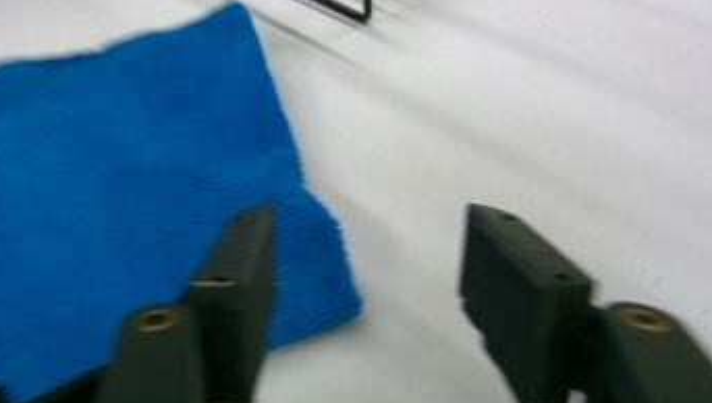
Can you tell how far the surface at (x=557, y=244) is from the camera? 0.160m, roughly.
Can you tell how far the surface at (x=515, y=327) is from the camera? 0.075m, roughly.
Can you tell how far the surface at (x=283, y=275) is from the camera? 0.134m, roughly.
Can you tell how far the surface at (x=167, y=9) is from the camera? 0.237m, roughly.
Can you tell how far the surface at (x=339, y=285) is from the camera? 0.137m, roughly.
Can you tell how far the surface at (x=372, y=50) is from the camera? 0.215m, roughly.
